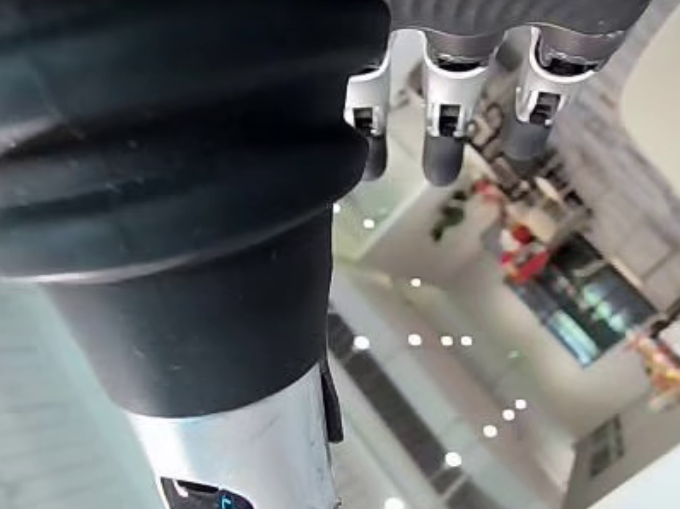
How far into the scene is the point at (310, 267), counting from the camera?
Approximately 68 millimetres
What depth does the camera see the point at (274, 496) at?
Approximately 78 millimetres
How far would I have to move to get from the point at (262, 339) to the point at (274, 496) in a straight line?
Approximately 29 millimetres
How much distance separates the camera from the point at (195, 134)?
Approximately 53 millimetres
The point at (310, 267) and the point at (195, 134): distance?
Approximately 23 millimetres
Figure out whether the point at (262, 339) or the point at (467, 93) is nearer the camera.
The point at (262, 339)
Along the viewing direction, how far away is the point at (87, 291)?
Approximately 62 millimetres
In this picture, how far from the camera is the point at (149, 159)?
Approximately 53 millimetres
